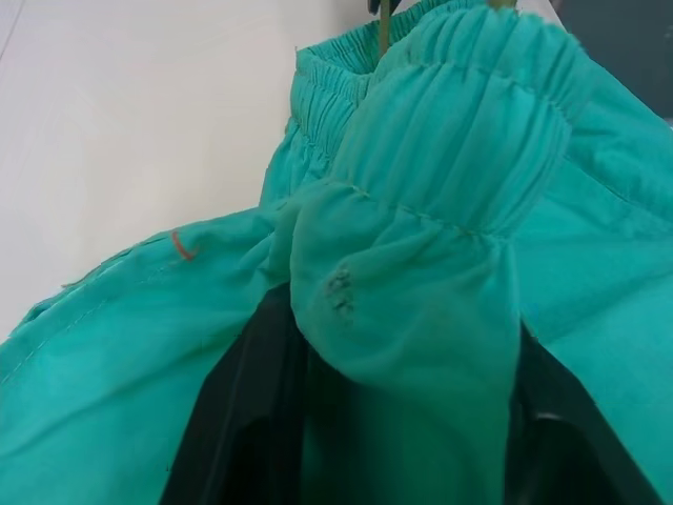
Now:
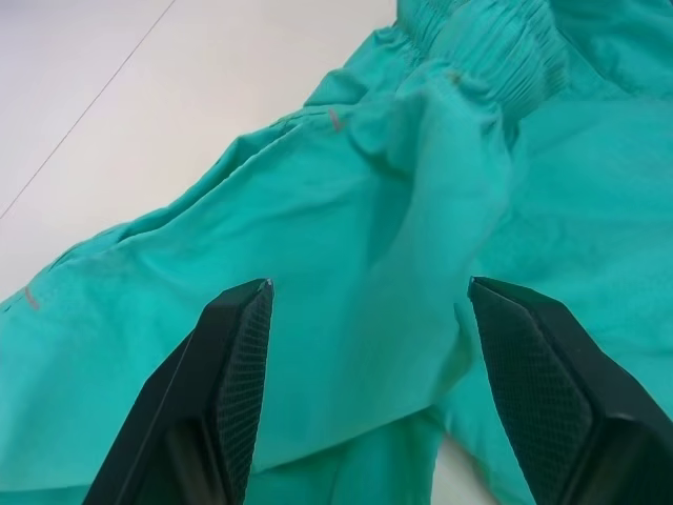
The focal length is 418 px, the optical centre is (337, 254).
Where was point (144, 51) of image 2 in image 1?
[7, 97]
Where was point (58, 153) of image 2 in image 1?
out of view
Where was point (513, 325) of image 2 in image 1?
on the gripper
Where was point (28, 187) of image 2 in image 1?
out of view
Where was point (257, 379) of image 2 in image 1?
on the gripper
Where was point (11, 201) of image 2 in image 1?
out of view
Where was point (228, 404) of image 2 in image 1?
on the gripper
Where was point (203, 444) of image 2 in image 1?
on the gripper
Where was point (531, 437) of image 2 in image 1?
on the gripper
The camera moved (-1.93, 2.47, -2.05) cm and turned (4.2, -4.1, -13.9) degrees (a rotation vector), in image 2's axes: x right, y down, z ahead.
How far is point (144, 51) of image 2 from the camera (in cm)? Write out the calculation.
In image 1: (7, 97)
Lens distortion: small
With the camera's turn undone = (7, 97) rotated by (-4.2, 4.1, 13.9) degrees = (101, 72)
Shift in x = 101 - 144 = -43 px
Pixels from centre = 101 - 337 = -236 px
Depth = (focal length * move right - pixels from centre * move ahead) / shift = (418 * (-1.93) - (-236) * (-2.05)) / (-43) = (-806.74 - 483.8) / (-43) = -1290.54 / (-43) = 30.0 cm
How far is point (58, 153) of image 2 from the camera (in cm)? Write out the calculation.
In image 1: out of view, so can't triangulate
Depth by eye: about 24.9 cm
